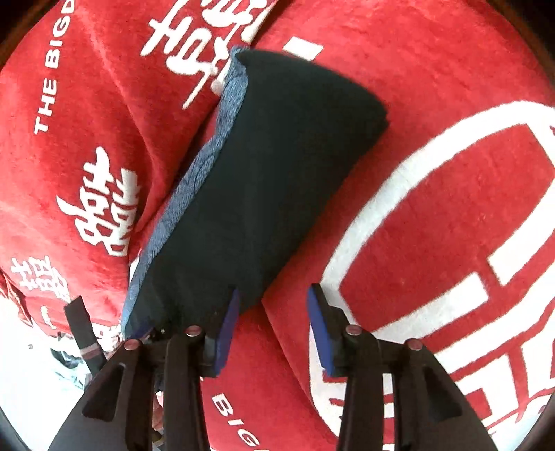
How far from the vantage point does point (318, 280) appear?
0.119 meters

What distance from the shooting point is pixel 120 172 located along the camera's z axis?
0.710ft

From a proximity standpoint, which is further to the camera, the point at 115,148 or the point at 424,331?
the point at 115,148

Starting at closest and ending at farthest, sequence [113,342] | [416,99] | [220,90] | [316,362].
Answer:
[416,99] → [316,362] → [220,90] → [113,342]

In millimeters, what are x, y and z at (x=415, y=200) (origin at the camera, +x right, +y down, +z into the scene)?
(61, -15, 76)

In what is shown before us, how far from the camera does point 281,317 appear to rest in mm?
148

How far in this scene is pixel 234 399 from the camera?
0.563 ft

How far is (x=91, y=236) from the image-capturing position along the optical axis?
0.264 m

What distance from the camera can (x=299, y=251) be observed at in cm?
13.1

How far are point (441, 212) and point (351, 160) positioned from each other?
5.1 centimetres

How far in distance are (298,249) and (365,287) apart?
0.163 feet

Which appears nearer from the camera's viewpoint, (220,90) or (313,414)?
(313,414)

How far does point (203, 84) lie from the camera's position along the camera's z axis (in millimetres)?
170

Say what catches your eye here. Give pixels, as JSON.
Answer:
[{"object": "pants", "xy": [271, 173]}]

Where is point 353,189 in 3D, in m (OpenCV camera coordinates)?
(0.040, -0.023, 0.100)

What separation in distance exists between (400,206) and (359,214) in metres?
0.022

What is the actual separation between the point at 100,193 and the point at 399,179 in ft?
1.124

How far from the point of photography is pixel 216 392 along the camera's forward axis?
186mm
